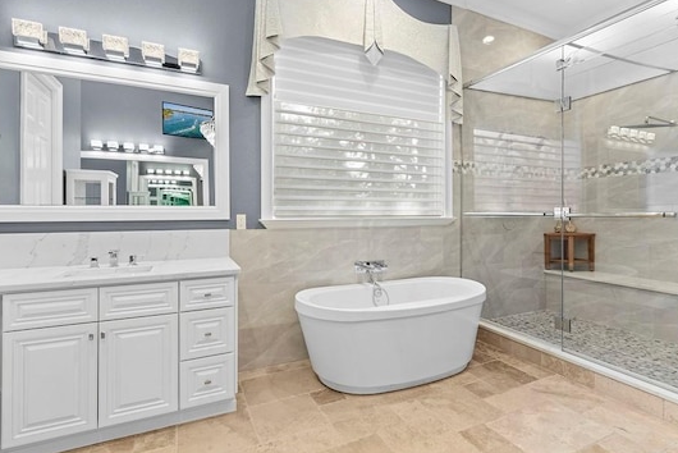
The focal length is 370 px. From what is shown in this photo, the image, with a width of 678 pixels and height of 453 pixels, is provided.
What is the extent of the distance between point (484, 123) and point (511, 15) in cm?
117

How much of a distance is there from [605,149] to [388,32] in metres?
2.17

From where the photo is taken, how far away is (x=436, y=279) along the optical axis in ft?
10.2

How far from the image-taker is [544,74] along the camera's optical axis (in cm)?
309

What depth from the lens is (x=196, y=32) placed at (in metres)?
2.53

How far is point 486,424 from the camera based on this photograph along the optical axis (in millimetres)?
2001

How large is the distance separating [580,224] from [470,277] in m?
1.12

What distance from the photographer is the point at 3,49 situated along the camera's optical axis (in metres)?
2.16

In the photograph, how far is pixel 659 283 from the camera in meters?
2.97

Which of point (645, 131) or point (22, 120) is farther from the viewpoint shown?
point (645, 131)

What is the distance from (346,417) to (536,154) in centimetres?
281

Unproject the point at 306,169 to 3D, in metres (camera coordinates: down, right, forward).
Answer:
(-0.43, -0.24, 2.85)

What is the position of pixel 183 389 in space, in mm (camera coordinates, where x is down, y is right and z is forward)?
(865, -822, 2067)

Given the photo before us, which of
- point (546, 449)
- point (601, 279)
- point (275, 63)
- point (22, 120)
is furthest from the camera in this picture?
point (601, 279)

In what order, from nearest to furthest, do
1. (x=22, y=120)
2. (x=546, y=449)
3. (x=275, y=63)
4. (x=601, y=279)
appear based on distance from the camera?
(x=546, y=449), (x=22, y=120), (x=275, y=63), (x=601, y=279)

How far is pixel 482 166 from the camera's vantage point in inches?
137

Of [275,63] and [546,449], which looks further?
[275,63]

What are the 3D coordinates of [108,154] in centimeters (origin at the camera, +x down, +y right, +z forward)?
(-44, -141, 236)

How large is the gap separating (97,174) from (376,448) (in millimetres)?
2204

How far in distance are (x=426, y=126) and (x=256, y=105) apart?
1.49 metres

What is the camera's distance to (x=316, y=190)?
288 centimetres

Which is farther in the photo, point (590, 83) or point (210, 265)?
point (590, 83)

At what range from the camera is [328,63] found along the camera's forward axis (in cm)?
288
